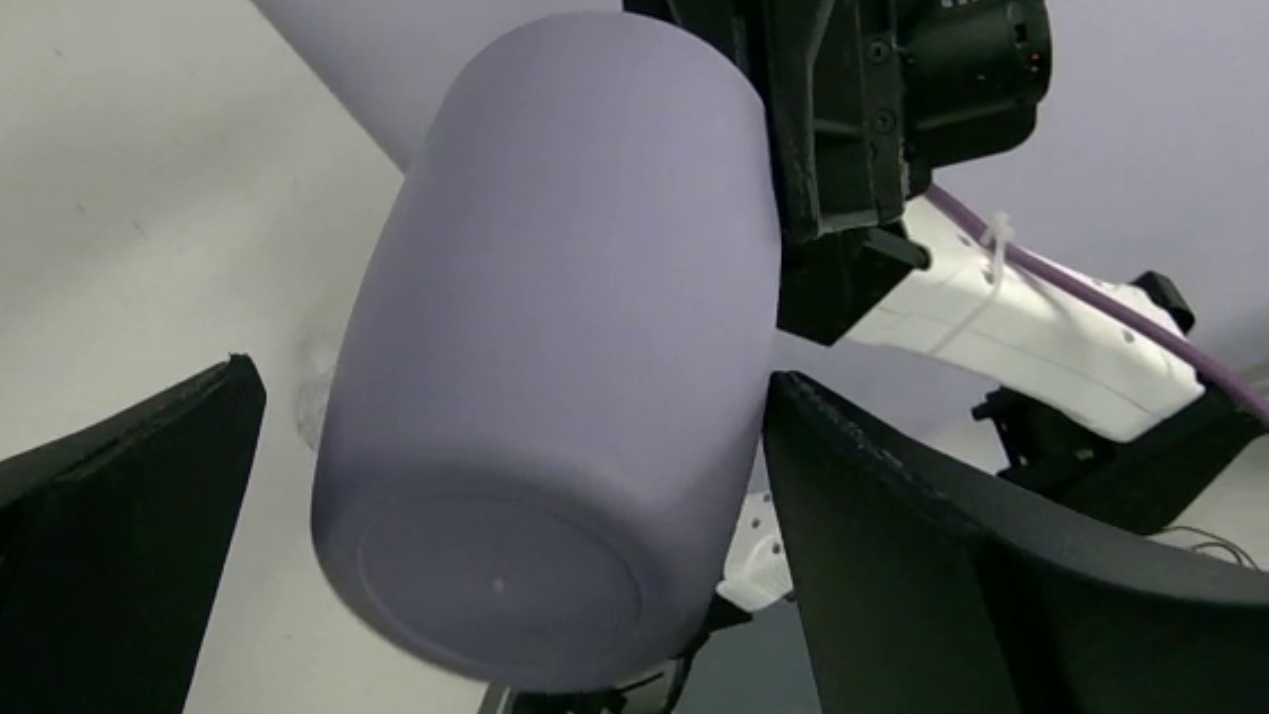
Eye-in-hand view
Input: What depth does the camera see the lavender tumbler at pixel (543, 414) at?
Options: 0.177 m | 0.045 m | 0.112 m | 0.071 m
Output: 0.112 m
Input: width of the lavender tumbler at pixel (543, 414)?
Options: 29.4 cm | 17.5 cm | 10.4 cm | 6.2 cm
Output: 6.2 cm
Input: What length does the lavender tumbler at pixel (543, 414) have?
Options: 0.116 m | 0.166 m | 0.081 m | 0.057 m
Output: 0.116 m
